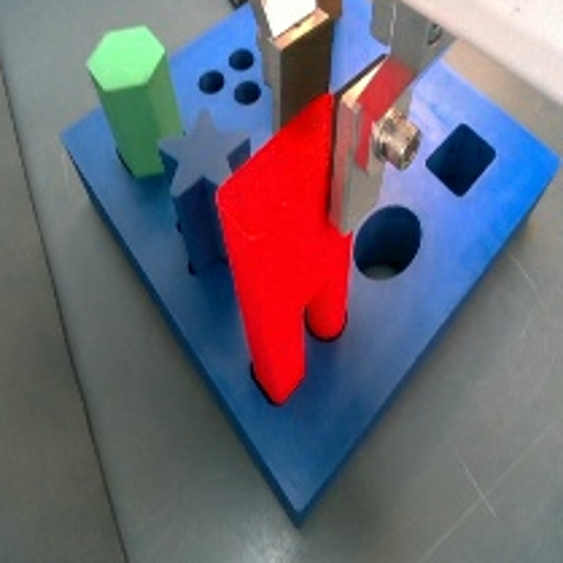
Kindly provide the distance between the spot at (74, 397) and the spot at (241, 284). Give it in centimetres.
15
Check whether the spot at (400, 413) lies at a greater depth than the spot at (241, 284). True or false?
true
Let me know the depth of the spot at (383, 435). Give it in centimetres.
25
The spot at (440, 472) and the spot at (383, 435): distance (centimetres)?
3
